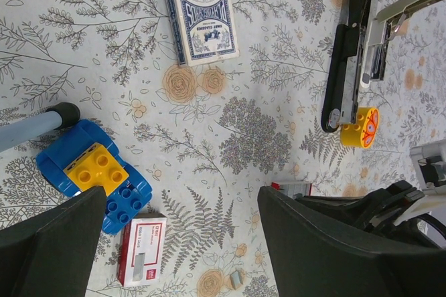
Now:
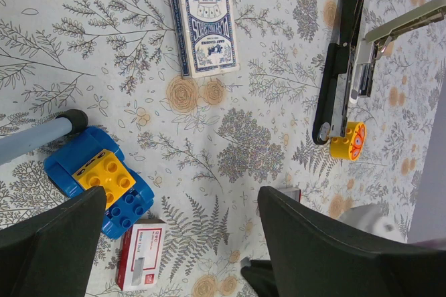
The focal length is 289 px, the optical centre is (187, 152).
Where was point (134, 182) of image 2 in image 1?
[127, 175]
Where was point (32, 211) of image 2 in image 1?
[27, 207]
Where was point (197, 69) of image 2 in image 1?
[193, 57]
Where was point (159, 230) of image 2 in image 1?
[160, 224]
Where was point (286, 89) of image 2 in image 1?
[292, 75]
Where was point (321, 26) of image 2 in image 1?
[328, 6]
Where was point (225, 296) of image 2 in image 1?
[232, 291]
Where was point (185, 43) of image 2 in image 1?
[180, 30]
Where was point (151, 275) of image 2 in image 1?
[153, 270]
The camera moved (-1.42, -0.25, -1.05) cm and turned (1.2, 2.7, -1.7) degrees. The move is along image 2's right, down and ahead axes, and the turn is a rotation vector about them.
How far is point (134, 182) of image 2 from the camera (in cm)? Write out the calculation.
In image 1: (127, 175)
Lens distortion: small
Without the rotation = (127, 175) rotated by (-1.2, -2.7, 1.7) degrees = (112, 179)
Parallax in x = 112 − 134 = -22 px
Pixels from centre = 112 − 187 = -75 px
Depth = (focal length × move right − pixels from centre × move ahead) / parallax = (289 × (-1.42) − (-75) × (-1.05)) / (-22) = (-410.38 − 78.75) / (-22) = -489.13 / (-22) = 22.2 cm
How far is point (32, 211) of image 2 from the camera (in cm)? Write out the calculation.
In image 1: (27, 207)
Lens distortion: small
Without the rotation = (27, 207) rotated by (-1.2, -2.7, 1.7) degrees = (6, 210)
Parallax in x = 6 − 32 = -26 px
Pixels from centre = 6 − 187 = -181 px
Depth = (focal length × move right − pixels from centre × move ahead) / parallax = (289 × (-1.42) − (-181) × (-1.05)) / (-26) = (-410.38 − 190.05) / (-26) = -600.43 / (-26) = 23.1 cm
